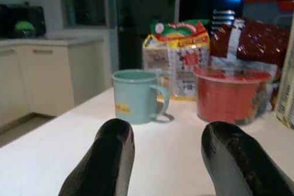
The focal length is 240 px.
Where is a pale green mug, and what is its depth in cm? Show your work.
Location: (134, 96)
Edge pixels: (114, 98), (168, 93)
Size in pixels = √((168 − 114)² + (98 − 93)²) = 54 px
Physical size ≈ 9.6 cm
Depth = focal length × physical size / size in pixels = 240 × 9.6 / 54 = 42.7 cm
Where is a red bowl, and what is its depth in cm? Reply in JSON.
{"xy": [229, 95], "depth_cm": 38.0}
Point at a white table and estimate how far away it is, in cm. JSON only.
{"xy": [32, 178], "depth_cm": 28.3}
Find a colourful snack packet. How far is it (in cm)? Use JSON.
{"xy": [173, 53], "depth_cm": 49.7}
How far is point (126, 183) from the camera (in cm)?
8.1
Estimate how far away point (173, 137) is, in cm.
37.1
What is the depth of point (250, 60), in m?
0.452
